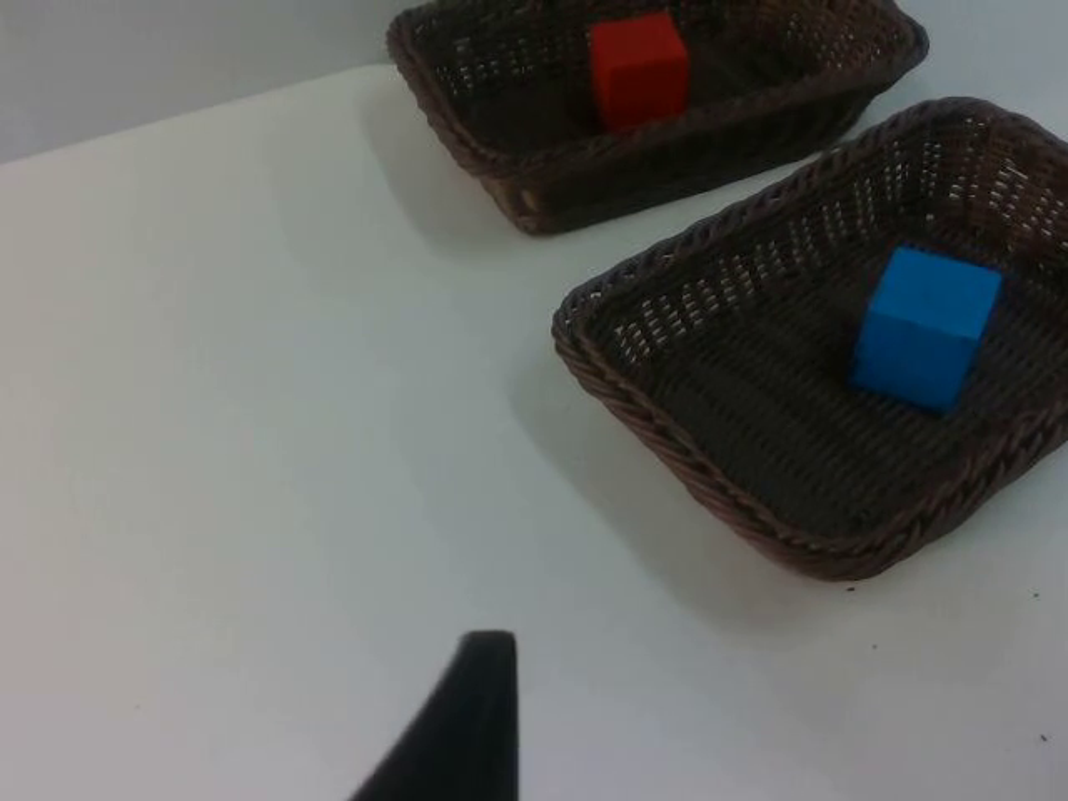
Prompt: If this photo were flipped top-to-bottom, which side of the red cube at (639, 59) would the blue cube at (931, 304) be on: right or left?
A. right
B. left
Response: A.

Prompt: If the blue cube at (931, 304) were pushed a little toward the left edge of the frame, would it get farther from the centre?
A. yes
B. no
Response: B.

